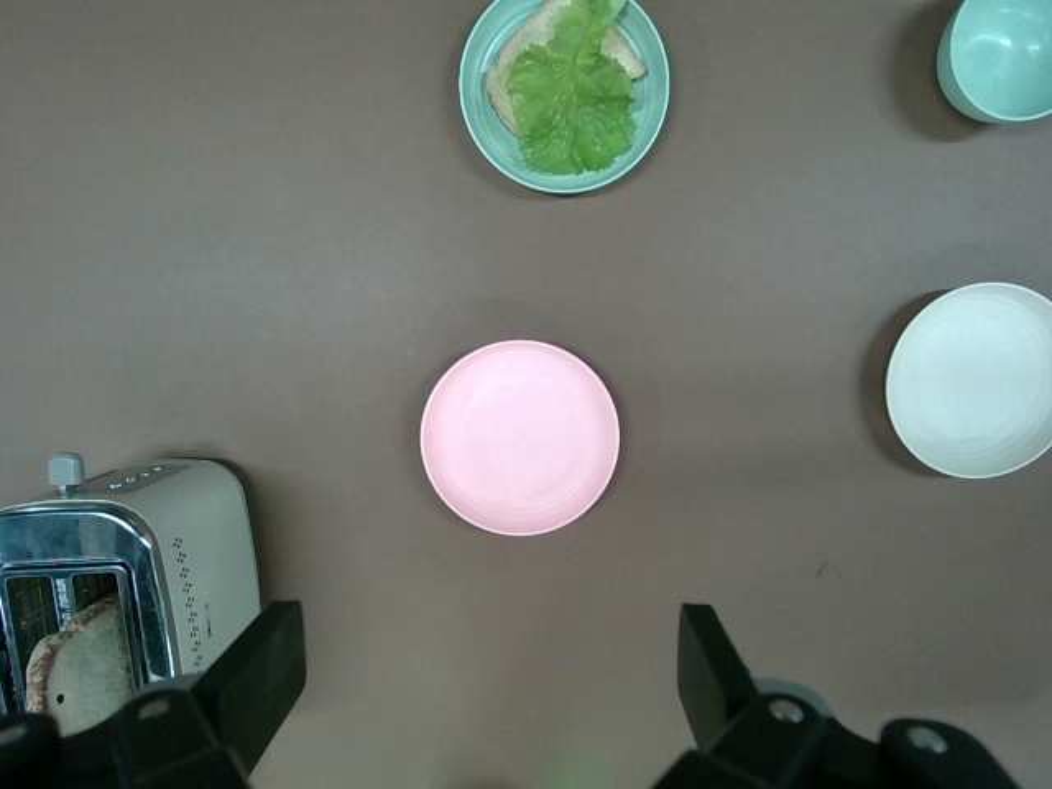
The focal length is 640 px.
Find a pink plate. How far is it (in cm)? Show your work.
Pixel: (520, 436)
Opposite edges: (451, 507), (589, 368)
Size in pixels = √((589 − 451)² + (507 − 368)²) = 196 px
Actual size ≈ 19.9 cm
Depth = focal length × actual size / size in pixels = 640 × 19.9 / 196 = 65.0 cm
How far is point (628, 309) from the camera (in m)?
0.647
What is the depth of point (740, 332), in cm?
64.9
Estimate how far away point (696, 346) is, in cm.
65.2
